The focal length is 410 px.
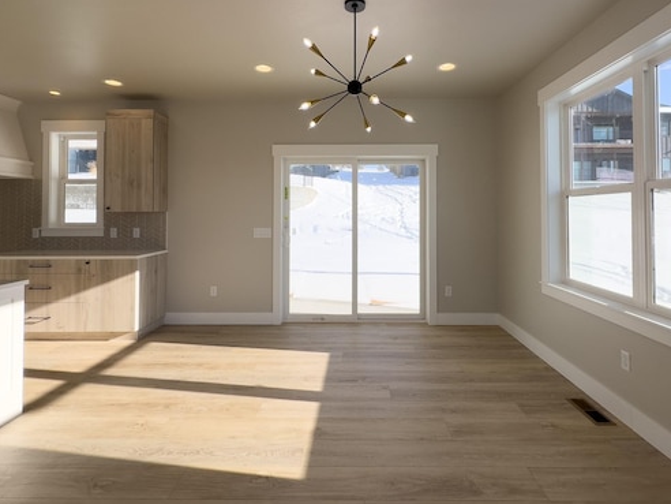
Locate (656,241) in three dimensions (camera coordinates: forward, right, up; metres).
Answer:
(2.34, 1.93, 0.07)

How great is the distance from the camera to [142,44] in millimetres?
3390

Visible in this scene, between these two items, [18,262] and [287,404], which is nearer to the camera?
[287,404]

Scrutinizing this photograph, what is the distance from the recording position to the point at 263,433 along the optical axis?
2.43 meters

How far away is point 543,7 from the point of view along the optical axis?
2.60 m

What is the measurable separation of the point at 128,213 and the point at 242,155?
4.87ft

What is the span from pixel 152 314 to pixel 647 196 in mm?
4633

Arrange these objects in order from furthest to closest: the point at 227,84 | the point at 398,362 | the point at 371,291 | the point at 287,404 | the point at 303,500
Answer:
1. the point at 371,291
2. the point at 227,84
3. the point at 398,362
4. the point at 287,404
5. the point at 303,500

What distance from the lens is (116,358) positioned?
3.87 m

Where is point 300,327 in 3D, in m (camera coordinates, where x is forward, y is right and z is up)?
(4.83, -0.39, -0.86)

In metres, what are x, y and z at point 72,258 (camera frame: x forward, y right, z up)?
(4.29, -2.58, -0.06)

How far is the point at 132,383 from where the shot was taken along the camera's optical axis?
327 centimetres

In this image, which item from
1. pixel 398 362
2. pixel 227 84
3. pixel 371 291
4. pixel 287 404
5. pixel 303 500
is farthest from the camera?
pixel 371 291

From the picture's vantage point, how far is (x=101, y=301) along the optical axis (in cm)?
433

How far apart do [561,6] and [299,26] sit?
1803mm

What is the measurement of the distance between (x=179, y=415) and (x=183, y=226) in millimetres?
2805

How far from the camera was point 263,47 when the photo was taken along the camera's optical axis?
335cm

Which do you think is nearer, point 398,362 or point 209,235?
point 398,362

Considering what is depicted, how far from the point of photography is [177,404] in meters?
2.85

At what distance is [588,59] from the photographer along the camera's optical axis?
9.01 feet

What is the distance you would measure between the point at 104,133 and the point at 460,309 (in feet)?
15.2

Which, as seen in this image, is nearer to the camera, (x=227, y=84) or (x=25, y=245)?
(x=227, y=84)

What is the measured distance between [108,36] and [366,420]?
3391 mm
